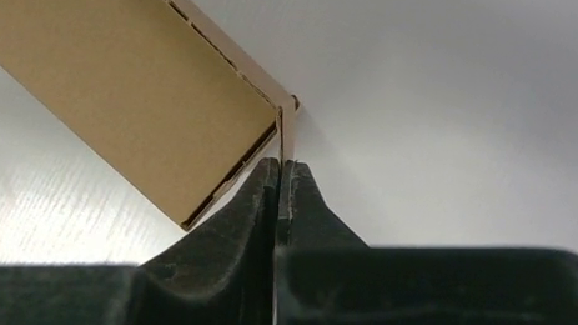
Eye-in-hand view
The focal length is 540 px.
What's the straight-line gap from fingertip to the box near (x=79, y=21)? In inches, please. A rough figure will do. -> I estimate 4 in.
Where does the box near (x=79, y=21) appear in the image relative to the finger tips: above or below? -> The box near (x=79, y=21) appears above the finger tips in the image.
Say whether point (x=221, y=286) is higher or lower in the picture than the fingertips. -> Point (x=221, y=286) is lower in the picture.
